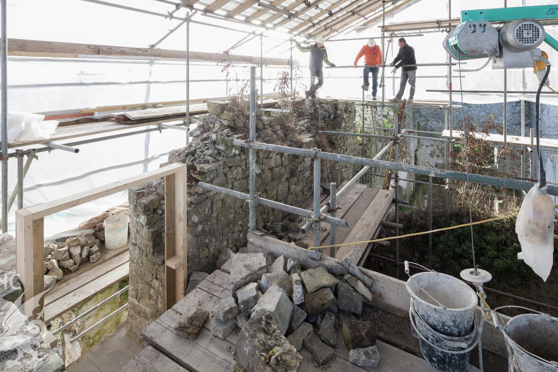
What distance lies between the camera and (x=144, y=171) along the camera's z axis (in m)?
6.81

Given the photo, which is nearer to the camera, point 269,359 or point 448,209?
point 269,359

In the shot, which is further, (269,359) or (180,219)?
(180,219)

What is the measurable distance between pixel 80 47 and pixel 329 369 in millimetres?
4612

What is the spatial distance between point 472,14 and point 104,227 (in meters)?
6.07

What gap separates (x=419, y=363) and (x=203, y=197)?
9.16ft

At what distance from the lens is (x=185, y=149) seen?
4.44 meters

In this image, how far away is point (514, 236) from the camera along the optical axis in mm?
6979

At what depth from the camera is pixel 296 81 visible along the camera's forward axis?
8234 mm

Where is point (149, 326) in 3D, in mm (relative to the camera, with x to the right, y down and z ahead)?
(-905, 979, 2387)

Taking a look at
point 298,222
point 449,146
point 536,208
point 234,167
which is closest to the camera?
point 536,208

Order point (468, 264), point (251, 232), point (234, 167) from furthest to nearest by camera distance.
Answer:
point (468, 264)
point (234, 167)
point (251, 232)

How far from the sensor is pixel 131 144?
20.7 ft

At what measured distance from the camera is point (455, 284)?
218 cm

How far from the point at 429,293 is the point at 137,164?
570cm

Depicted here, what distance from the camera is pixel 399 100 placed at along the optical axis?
8061 mm

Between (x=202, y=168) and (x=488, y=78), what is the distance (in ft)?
34.1

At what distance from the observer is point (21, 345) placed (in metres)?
1.80

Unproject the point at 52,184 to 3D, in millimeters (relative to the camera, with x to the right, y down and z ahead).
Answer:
(-3394, -17, 5128)

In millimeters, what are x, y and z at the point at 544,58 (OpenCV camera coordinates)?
(1506, -724, 1975)

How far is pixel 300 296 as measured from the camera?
7.64ft

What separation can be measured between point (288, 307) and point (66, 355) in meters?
4.50

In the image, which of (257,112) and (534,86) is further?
(534,86)
